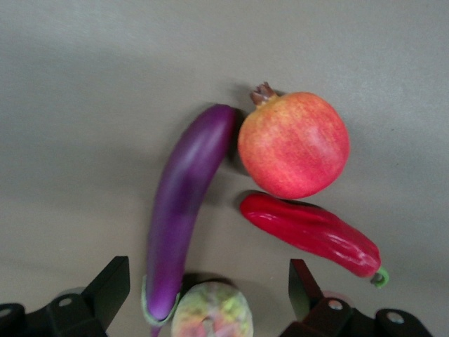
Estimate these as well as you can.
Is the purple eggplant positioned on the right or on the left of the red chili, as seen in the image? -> left
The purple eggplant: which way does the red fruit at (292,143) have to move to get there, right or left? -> left
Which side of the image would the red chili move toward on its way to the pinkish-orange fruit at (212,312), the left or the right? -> left
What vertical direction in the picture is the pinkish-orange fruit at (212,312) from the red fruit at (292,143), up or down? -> down
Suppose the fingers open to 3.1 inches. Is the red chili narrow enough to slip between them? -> yes
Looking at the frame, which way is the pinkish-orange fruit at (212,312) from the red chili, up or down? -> down
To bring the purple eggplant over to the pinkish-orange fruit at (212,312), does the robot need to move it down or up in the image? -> down
